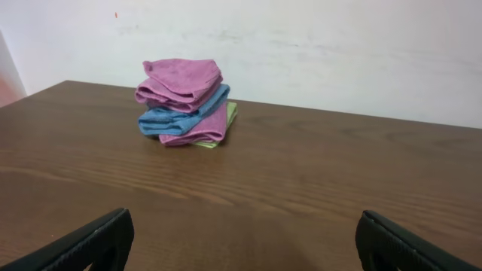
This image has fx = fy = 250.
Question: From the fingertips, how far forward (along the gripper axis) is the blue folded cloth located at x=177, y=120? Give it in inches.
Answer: Approx. 11.6 inches.

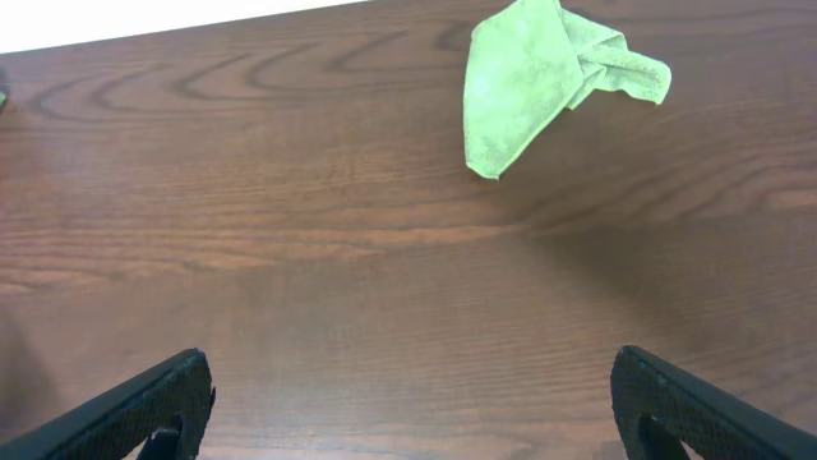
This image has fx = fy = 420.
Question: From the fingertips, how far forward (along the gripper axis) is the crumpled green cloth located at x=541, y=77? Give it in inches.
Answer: Approx. 15.2 inches.

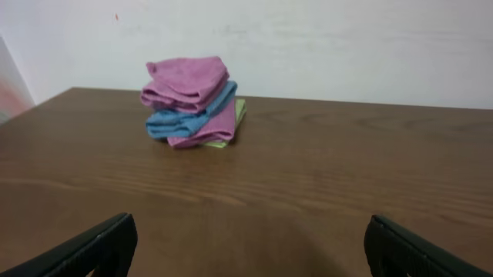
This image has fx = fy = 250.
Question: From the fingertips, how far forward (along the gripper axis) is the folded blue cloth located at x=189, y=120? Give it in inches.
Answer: Approx. 11.7 inches.

